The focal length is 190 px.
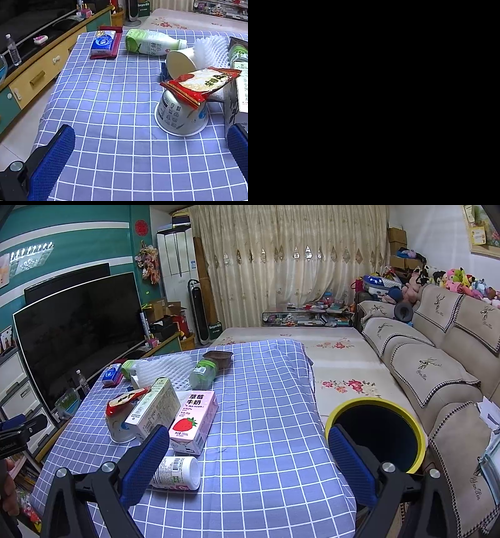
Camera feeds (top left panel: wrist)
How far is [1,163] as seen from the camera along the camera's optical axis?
103.0 centimetres

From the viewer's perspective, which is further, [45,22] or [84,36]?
[45,22]

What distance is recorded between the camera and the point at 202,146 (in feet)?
0.849

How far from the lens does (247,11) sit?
6.265 ft

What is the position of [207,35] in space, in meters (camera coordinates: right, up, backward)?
(0.237, 0.181, -0.469)

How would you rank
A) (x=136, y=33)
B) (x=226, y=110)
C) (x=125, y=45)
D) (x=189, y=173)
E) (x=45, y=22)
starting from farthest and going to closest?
(x=45, y=22) > (x=125, y=45) > (x=136, y=33) > (x=226, y=110) > (x=189, y=173)

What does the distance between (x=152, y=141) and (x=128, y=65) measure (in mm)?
213

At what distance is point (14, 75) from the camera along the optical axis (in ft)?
3.669

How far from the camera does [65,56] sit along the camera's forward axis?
155.9 cm

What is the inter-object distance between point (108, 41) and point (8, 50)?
116.5 cm

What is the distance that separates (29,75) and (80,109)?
1.121 m

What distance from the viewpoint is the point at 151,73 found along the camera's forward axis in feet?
1.305

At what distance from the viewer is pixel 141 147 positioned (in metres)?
0.272

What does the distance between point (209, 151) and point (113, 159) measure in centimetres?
14.0

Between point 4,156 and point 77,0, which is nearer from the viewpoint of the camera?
point 4,156

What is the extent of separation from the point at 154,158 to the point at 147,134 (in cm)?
4.4

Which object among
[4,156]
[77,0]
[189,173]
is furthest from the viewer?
[77,0]

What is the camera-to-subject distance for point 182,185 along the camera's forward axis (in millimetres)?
221

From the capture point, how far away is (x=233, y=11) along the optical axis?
78.88 inches

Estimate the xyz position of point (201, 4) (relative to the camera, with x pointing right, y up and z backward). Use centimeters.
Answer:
(108.3, 134.6, -221.9)

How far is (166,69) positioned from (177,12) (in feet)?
7.476

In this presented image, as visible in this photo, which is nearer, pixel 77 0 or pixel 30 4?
pixel 30 4

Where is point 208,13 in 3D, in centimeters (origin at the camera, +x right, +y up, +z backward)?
(114.5, 117.5, -215.9)
